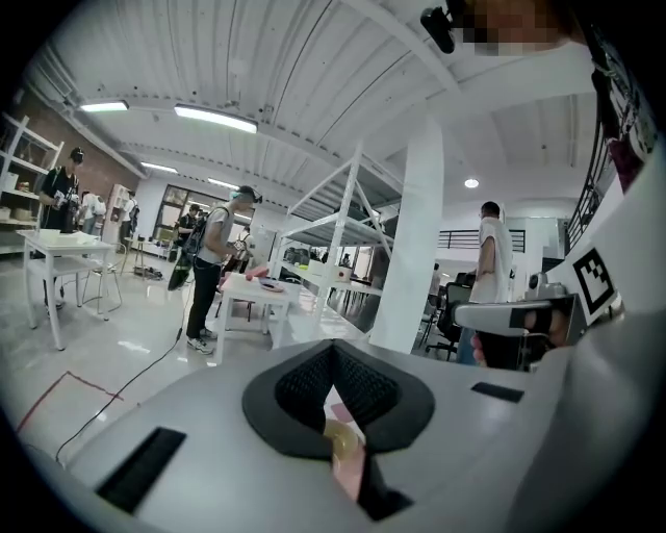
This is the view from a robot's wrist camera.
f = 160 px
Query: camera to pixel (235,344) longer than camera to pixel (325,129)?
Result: No
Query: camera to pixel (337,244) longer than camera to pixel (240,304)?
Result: No
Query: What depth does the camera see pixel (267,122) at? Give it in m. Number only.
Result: 1.73
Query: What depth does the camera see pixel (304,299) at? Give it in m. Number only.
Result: 1.97
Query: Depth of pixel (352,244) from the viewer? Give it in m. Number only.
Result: 1.77
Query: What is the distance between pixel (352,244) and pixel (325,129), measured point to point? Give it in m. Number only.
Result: 1.67
